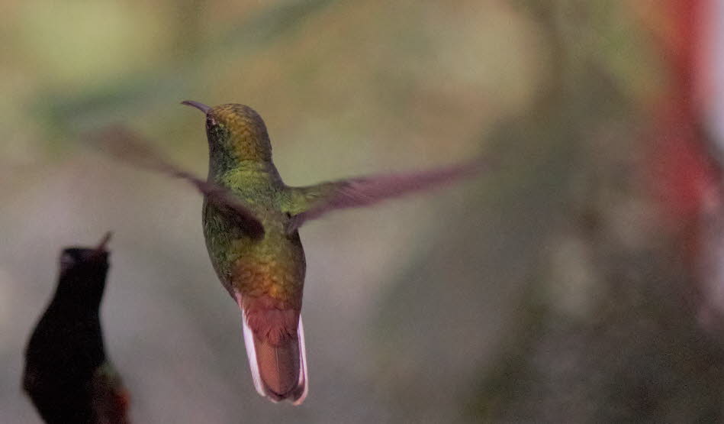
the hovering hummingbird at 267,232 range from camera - 12.7 inches.
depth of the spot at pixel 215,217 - 12.3 inches.
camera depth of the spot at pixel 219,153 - 12.3 inches.
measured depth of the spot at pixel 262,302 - 12.5 inches.
